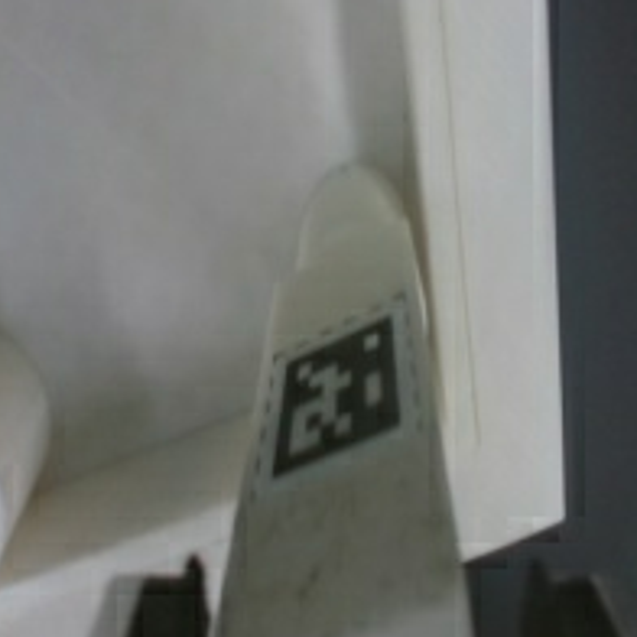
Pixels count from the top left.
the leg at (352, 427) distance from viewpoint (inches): 3.0
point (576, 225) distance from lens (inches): 5.7
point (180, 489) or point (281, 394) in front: point (281, 394)
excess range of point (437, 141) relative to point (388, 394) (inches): 1.3
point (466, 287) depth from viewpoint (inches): 4.7
